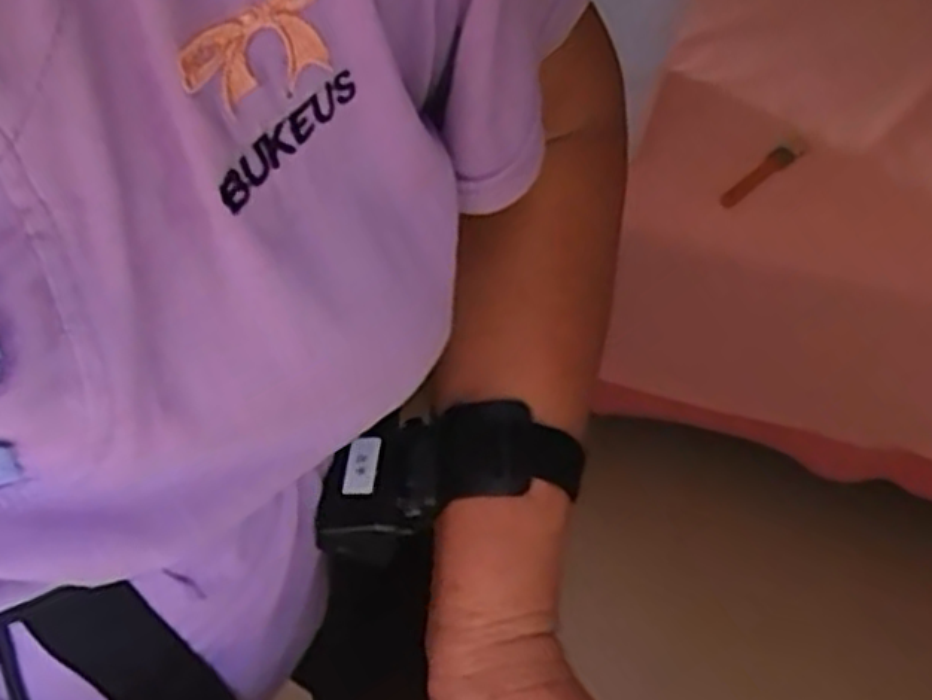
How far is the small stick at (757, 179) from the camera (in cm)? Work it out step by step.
Edge pixels: (720, 203), (792, 150)
Actual size ≈ 10.5 cm
Size in the image = √((792 − 720)² + (203 − 150)²) = 89 px
Focal length ≈ 950 px
Distance = focal length × actual size / size in the image = 950 × 10.5 / 89 = 112.1 cm
